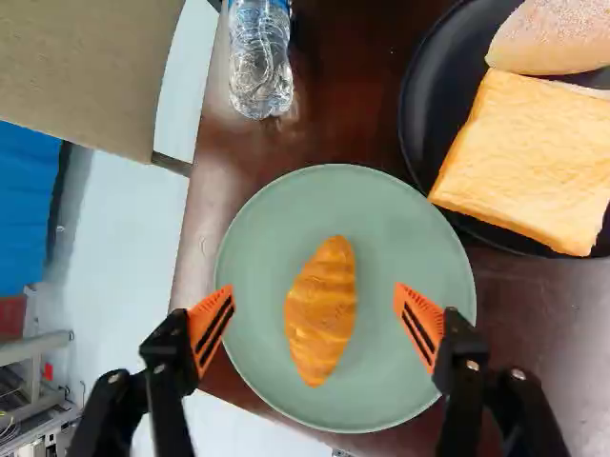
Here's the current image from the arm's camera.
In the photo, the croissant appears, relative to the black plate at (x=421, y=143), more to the left.
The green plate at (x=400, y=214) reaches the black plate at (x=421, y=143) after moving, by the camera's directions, 2.1 cm right, 6.7 cm up and 0.3 cm forward.
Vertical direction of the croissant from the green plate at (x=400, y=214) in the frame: down
